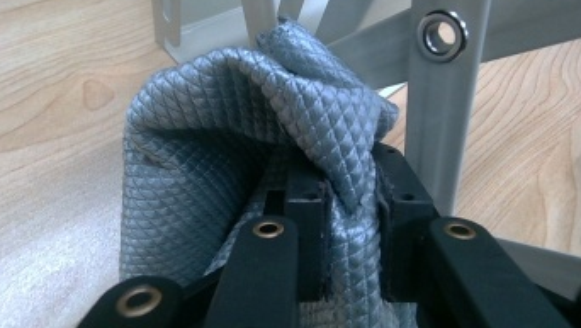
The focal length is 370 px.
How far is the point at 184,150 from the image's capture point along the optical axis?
0.320ft

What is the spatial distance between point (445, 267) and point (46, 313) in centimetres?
11.4

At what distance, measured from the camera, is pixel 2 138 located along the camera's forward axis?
0.437 feet

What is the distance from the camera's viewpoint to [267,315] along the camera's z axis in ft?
0.173

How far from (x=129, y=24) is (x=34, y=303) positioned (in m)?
0.120

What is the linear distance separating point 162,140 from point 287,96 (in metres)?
0.037

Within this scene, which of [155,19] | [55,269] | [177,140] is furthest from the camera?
[155,19]

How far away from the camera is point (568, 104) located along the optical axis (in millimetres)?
225

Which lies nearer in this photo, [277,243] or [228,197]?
[277,243]

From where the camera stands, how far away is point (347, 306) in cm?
8.1

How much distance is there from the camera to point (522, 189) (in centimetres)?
18.1

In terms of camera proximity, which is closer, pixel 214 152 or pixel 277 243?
pixel 277 243

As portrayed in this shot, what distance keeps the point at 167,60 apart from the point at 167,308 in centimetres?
13.2

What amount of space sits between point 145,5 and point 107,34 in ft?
0.083

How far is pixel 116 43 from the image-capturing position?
0.536 feet

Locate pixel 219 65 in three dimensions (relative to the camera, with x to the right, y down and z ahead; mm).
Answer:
(-16, -22, 83)

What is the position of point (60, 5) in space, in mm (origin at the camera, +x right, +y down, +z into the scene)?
(-103, -71, 166)

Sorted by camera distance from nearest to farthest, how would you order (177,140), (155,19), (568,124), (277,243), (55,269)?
(277,243), (177,140), (55,269), (155,19), (568,124)

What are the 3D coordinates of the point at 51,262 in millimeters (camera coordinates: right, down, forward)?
(-75, 31, 119)

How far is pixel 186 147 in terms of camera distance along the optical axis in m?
0.097

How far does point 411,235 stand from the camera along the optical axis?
0.252ft

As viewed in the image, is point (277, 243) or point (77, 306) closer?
point (277, 243)

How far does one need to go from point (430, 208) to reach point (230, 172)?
0.182 feet
